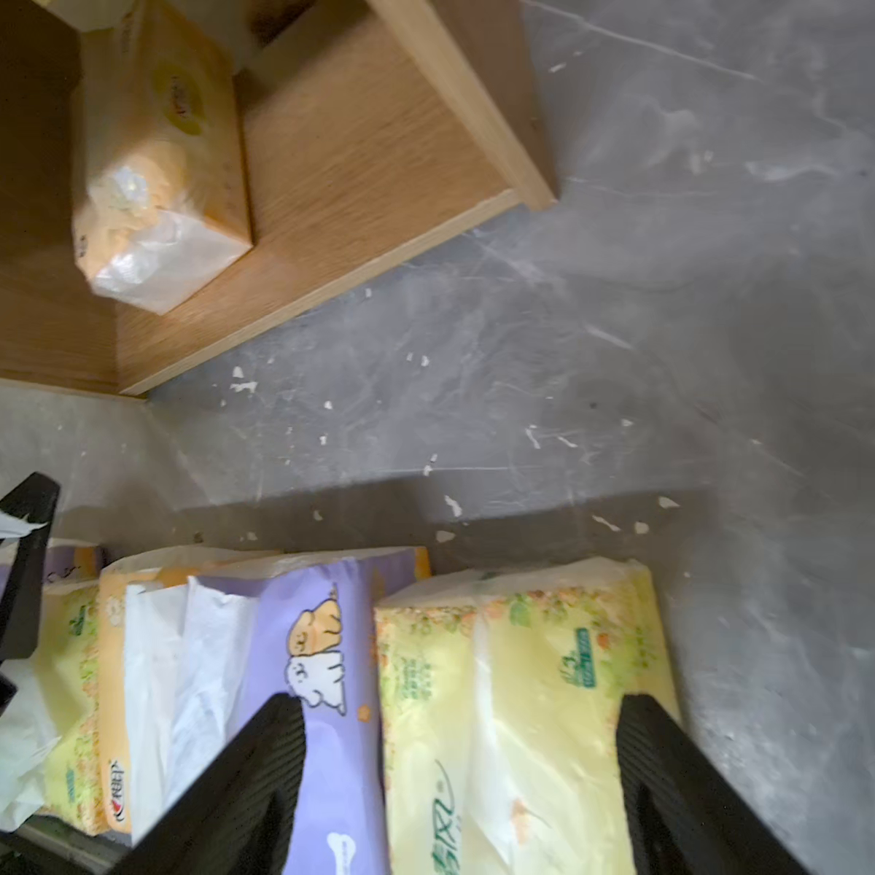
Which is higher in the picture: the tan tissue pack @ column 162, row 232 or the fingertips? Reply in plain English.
The tan tissue pack @ column 162, row 232 is higher in the picture.

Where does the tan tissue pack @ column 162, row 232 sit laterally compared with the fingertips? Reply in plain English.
It comes to 14.7 cm to the left.

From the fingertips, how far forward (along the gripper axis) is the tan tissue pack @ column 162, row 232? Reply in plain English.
Approximately 19.8 cm.

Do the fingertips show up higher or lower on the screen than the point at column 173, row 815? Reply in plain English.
In the camera image, the fingertips appear higher than the point at column 173, row 815.

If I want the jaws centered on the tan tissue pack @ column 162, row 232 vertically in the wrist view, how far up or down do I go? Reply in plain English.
Offset is 6.5 cm up.

